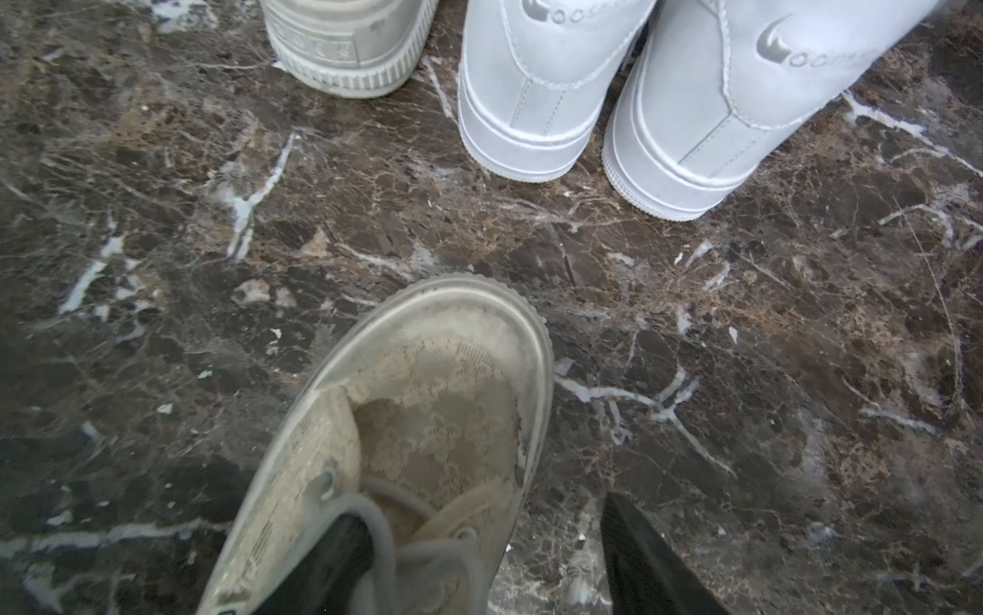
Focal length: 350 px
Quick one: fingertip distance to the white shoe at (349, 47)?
20 centimeters

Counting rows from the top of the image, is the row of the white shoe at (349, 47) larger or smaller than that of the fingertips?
smaller

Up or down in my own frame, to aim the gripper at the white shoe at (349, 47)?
up

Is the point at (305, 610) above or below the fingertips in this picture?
below

